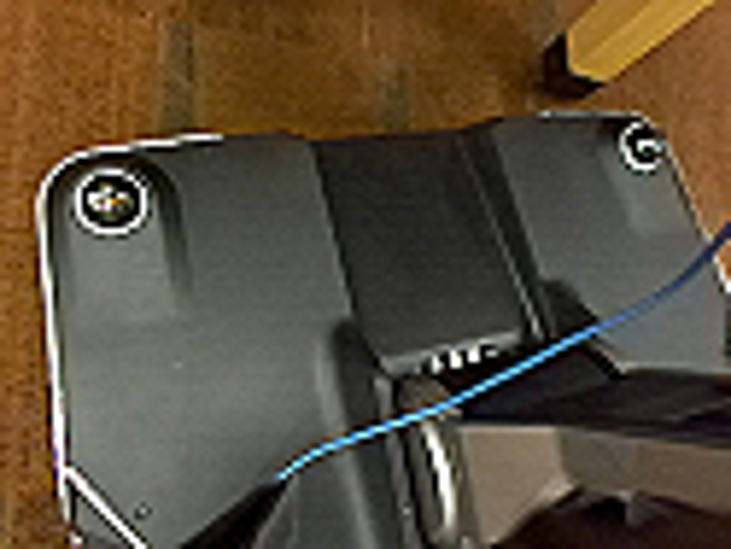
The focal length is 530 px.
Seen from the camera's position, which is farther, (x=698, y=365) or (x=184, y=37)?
(x=184, y=37)

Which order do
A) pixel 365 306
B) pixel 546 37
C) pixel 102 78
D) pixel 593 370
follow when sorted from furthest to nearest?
1. pixel 546 37
2. pixel 102 78
3. pixel 365 306
4. pixel 593 370

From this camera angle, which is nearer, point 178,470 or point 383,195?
point 178,470

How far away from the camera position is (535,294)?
51.4 cm

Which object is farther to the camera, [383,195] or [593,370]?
[383,195]

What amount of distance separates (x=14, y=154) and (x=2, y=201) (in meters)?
0.06

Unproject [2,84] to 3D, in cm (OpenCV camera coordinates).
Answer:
(-46.2, -24.3, 67.8)

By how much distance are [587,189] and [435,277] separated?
0.20 meters

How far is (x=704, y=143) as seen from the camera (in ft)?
3.38

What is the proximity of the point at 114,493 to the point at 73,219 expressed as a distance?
21.0cm

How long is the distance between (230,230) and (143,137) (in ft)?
1.18

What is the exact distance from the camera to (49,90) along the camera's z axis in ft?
2.27

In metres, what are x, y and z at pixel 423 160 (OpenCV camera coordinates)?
(0.061, -0.118, 0.549)

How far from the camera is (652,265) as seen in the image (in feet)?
1.80

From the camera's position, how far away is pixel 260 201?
45.9cm

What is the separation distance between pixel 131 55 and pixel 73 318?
19.02 inches

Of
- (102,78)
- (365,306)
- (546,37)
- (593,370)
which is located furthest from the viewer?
(546,37)

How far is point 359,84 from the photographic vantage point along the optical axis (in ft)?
2.74

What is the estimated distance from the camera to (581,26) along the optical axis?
856mm

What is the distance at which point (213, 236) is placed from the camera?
0.44m

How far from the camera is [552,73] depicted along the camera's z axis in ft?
3.03

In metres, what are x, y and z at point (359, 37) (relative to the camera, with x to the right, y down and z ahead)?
(-0.009, -0.380, 0.849)

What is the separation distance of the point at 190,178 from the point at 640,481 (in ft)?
1.27
